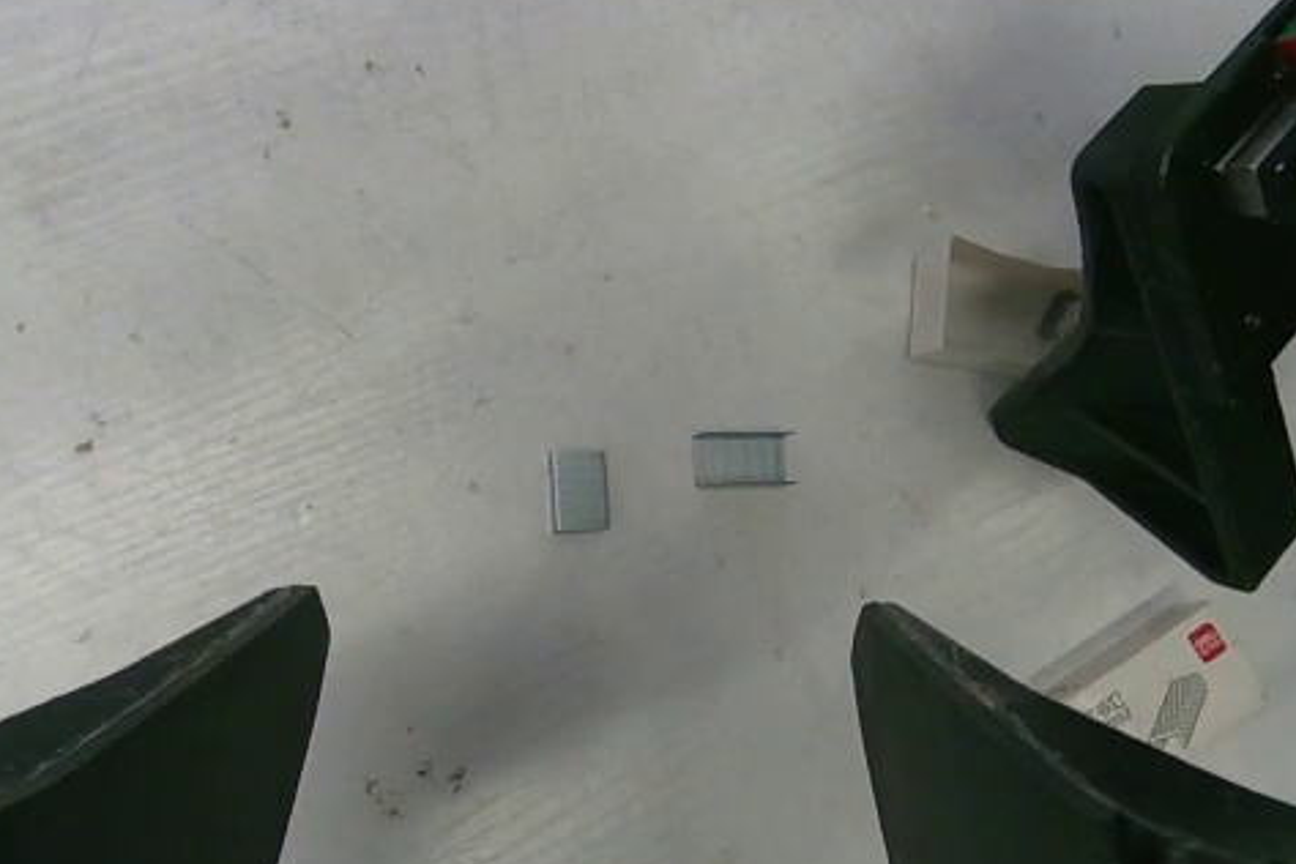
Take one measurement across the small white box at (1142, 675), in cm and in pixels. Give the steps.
True size ≈ 3.6 cm
Edge pixels: (1111, 628), (1191, 749)
Size in pixels = √((1191 - 1111)² + (749 - 628)²) = 145 px
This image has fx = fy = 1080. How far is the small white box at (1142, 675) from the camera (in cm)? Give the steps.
Depth = focal length · true size / size in pixels = 1080 · 3.6 / 145 = 26.8 cm
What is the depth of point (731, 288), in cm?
26.5
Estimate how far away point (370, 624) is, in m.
0.239
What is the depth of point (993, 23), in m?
0.289
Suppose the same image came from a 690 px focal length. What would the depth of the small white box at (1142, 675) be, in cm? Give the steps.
Depth = focal length · true size / size in pixels = 690 · 3.6 / 145 = 17.1 cm
